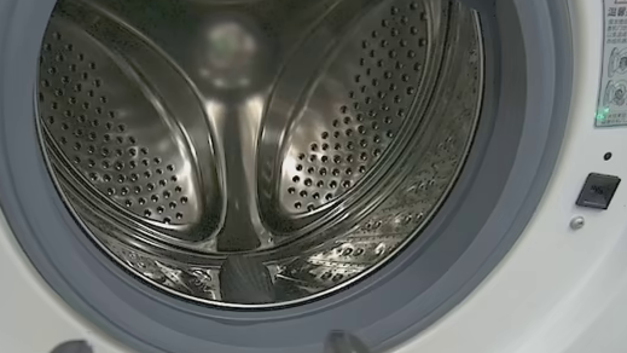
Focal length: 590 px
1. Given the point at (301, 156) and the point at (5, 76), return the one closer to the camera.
The point at (5, 76) is closest.
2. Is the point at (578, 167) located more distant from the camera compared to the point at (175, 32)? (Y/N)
N
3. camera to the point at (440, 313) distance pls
It's roughly 41 centimetres from the lens.
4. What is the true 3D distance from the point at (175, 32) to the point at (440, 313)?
It's about 38 centimetres.
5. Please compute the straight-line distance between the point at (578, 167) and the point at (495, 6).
They're about 11 centimetres apart.
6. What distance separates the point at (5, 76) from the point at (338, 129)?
roughly 44 centimetres
